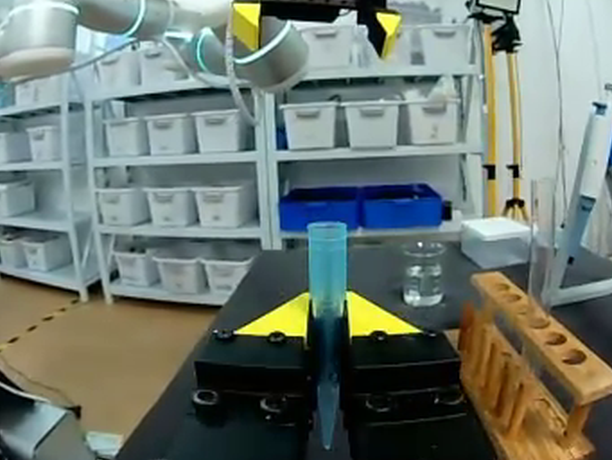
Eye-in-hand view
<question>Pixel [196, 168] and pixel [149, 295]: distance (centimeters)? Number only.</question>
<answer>92.1</answer>
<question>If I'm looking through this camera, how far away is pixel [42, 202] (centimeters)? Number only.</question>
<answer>278.4</answer>
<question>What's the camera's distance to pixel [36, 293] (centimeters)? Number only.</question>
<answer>232.6</answer>
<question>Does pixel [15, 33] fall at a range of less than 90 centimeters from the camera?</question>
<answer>yes</answer>
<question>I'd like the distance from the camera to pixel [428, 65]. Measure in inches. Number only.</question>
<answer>69.8</answer>
